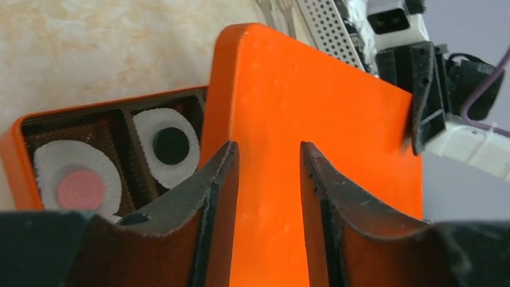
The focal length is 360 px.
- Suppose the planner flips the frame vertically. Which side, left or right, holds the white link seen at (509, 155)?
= right
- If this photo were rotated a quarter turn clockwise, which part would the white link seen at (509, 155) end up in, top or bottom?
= bottom
